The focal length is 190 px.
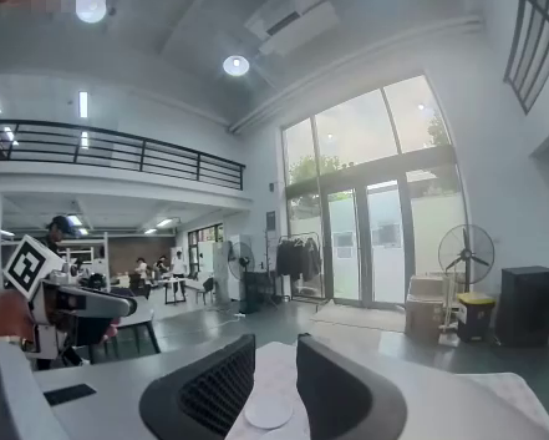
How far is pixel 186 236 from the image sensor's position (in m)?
6.366

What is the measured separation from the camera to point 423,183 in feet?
8.574

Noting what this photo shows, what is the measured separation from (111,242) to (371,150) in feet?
25.233

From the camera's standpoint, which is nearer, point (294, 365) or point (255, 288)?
point (294, 365)

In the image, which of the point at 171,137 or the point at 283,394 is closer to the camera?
the point at 283,394

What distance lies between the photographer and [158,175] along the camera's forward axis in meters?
3.075

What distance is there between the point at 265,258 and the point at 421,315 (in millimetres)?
3182

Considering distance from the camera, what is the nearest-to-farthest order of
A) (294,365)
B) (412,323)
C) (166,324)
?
(294,365) < (412,323) < (166,324)

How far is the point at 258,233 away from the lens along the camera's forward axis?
14.885ft

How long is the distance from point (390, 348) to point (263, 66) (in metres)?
5.550

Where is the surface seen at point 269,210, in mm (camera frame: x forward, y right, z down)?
(4380, -117, -236)

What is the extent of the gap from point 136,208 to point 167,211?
800 mm

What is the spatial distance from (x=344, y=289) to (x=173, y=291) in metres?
4.355

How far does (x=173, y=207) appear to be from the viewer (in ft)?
13.133

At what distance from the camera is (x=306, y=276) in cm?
334.0

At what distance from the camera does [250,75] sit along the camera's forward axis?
393.6cm

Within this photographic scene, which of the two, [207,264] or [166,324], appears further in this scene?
[207,264]

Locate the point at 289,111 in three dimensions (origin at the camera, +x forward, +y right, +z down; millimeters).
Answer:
(4360, 357, -2711)

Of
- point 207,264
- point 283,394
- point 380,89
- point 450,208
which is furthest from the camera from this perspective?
point 207,264

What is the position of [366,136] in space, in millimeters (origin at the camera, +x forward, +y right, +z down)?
(3328, 1791, -1676)

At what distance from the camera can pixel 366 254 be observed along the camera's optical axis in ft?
10.475

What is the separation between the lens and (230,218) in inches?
209.34

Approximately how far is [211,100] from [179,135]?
1.379 meters
